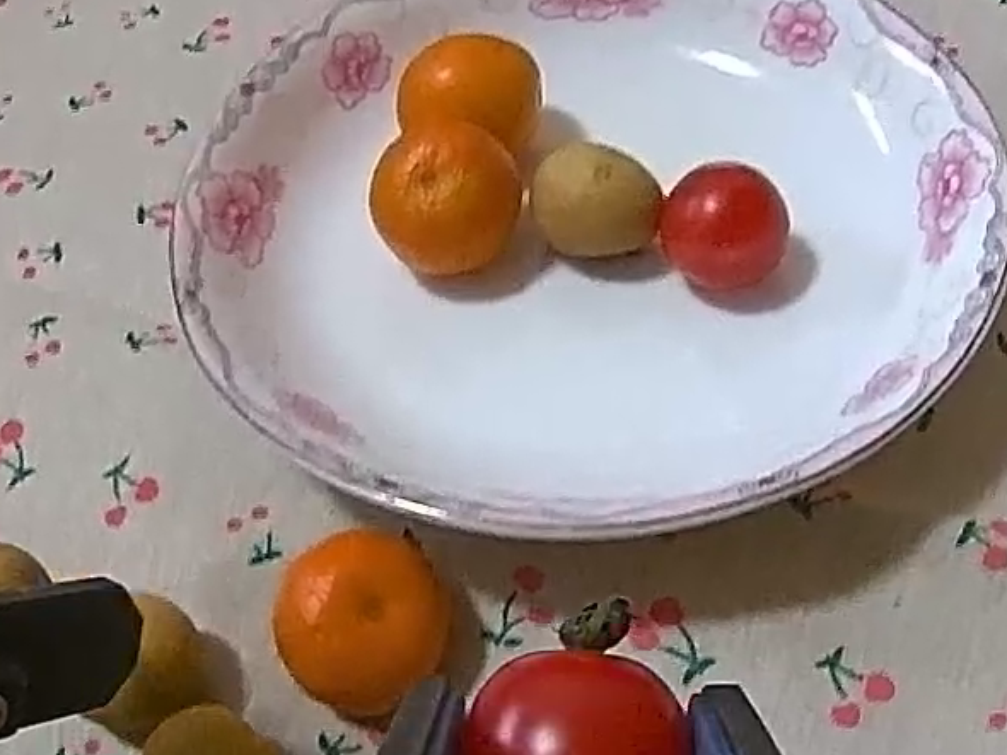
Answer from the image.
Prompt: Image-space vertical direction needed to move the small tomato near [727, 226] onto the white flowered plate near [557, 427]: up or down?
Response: Down.

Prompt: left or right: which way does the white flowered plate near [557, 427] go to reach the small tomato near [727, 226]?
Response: Right.

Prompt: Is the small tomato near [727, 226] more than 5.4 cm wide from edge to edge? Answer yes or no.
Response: No.

